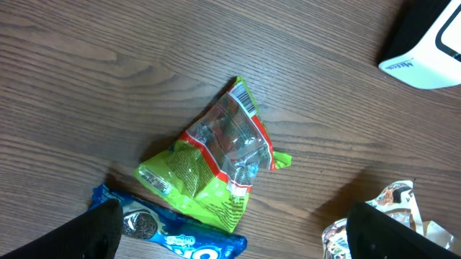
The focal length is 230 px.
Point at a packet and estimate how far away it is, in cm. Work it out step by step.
Pixel: (196, 240)
Endpoints: (160, 244), (172, 211)
Size in pixels = √((172 - 160)² + (244 - 211)²) = 35 px
Real size ≈ 4.2 cm
Depth = focal length · real size / size in pixels = 230 · 4.2 / 35 = 27.6 cm
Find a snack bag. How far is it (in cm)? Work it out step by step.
Pixel: (200, 173)
Endpoints: (175, 207), (264, 127)
Size in pixels = √((264 - 175)² + (207 - 127)²) = 120 px
Real size ≈ 14.2 cm
Depth = focal length · real size / size in pixels = 230 · 14.2 / 120 = 27.2 cm
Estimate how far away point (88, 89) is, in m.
0.260
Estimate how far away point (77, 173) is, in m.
0.272
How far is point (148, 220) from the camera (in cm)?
26.0
